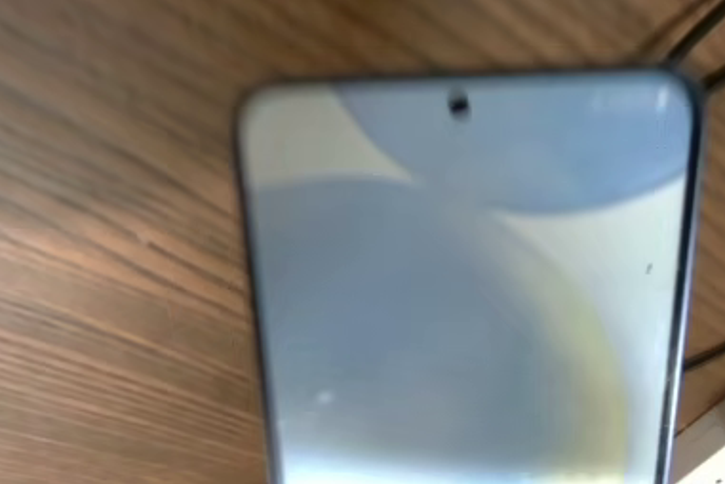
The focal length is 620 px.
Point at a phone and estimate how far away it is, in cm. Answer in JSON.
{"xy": [469, 204], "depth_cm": 9.7}
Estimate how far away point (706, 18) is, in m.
0.20
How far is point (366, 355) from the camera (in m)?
0.11
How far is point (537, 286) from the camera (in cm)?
10.1
